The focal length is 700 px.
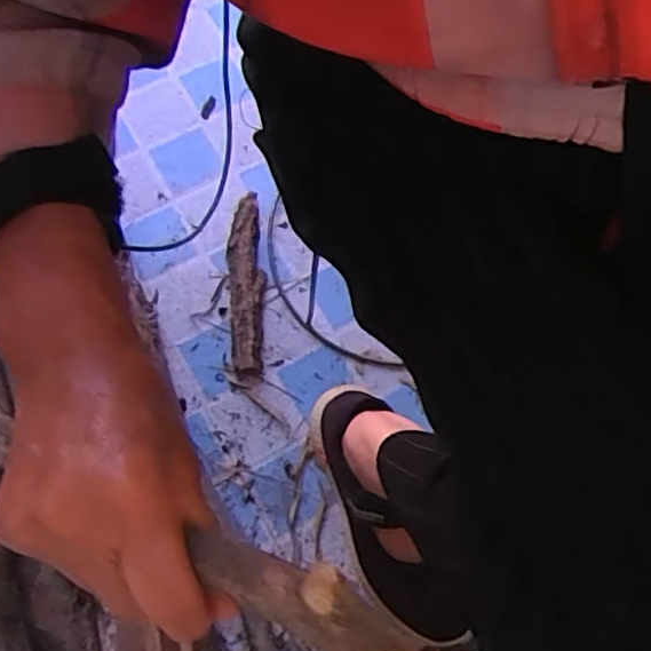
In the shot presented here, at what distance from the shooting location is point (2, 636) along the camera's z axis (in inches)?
20.83

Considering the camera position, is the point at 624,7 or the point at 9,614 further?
the point at 9,614

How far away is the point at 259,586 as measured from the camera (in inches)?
8.56

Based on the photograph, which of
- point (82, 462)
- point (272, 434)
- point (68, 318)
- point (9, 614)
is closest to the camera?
point (82, 462)

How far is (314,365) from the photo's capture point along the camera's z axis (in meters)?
0.721

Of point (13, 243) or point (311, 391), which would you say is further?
point (311, 391)

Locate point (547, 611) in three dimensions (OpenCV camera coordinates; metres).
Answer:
(0.155, 0.199, 0.487)

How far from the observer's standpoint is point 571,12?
234 millimetres

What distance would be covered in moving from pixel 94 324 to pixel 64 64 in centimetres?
11.8

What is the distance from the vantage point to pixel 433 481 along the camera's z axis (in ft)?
1.440

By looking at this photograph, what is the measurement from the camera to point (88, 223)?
0.290 metres

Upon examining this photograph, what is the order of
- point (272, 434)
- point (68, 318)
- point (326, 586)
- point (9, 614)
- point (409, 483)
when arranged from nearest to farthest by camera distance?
point (326, 586)
point (68, 318)
point (409, 483)
point (9, 614)
point (272, 434)

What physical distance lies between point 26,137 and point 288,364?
450mm

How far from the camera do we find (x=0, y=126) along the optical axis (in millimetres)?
290

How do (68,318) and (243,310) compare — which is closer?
(68,318)

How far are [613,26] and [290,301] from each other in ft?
1.762

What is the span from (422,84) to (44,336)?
0.184 metres

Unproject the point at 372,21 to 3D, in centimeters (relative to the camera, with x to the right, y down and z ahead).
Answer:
(1.7, -11.0, 25.4)

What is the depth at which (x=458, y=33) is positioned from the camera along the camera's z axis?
250mm

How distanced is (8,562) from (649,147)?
533 millimetres

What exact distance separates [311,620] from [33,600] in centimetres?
44.2

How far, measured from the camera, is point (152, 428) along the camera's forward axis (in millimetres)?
251

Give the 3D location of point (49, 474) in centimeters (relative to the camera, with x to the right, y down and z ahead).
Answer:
(-9.1, 4.9, 23.2)
